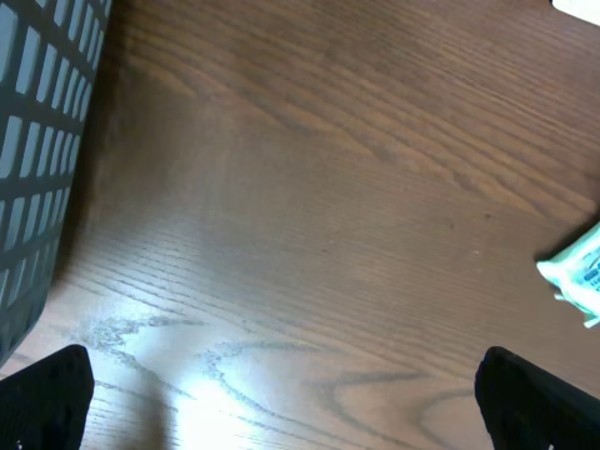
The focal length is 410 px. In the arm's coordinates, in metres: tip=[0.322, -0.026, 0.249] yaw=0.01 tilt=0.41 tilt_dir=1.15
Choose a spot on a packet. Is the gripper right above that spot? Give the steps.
Packet: pixel (596, 270)
Where the gripper would land: (226, 239)
Error right in the picture ~ 0.358 m
Error up in the picture ~ -0.035 m
Picture right, in the arm's axes = (cos(yaw), sin(yaw)) = (cos(0.01), sin(0.01)) = (1.000, 0.010)
Picture up, in the arm's axes = (-sin(yaw), cos(yaw)) = (-0.010, 1.000)
Move = error right * picture right + error up * picture up = 0.358 * (1.000, 0.010) + (-0.035) * (-0.010, 1.000) = (0.358, -0.031) m
New position = tip + move = (0.322, -0.026) + (0.358, -0.031) = (0.680, -0.057) m
Length of the move = sqrt(0.358**2 + (-0.031)**2) = 0.359 m
Lined up (within 0.02 m)? 0.359 >= 0.02, so no
